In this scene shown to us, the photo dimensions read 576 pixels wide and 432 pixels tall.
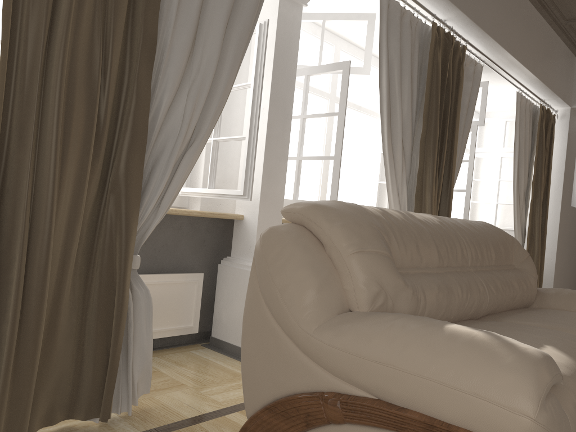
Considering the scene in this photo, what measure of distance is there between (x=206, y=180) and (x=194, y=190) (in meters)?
0.20

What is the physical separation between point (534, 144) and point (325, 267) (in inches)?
173

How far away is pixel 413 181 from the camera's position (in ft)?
11.4

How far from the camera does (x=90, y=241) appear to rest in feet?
5.90

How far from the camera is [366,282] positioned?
1.60 meters

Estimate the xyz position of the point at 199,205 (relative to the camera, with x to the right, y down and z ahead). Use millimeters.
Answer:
(-532, -66, 2993)

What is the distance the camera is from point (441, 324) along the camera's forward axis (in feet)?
4.54

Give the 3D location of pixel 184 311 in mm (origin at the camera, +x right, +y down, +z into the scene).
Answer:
(-588, 543, 2825)

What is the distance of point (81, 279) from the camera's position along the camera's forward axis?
178cm

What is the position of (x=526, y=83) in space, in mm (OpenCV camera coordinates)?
(2282, -1269, 4778)

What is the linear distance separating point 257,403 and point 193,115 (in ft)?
3.71

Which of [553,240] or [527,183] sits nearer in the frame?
[527,183]

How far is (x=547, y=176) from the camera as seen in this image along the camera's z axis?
5.34m

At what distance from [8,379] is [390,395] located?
1.11 meters

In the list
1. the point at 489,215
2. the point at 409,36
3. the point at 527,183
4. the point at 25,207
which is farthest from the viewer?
the point at 489,215

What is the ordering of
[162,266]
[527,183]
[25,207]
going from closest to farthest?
[25,207] < [162,266] < [527,183]

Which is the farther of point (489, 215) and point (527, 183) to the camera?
point (489, 215)

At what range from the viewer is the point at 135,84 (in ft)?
5.79

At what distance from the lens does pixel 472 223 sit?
2655mm

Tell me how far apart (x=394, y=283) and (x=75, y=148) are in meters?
1.13

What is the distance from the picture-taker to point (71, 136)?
62.8 inches

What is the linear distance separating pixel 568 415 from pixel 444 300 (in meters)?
0.63

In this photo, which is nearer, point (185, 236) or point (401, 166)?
point (185, 236)
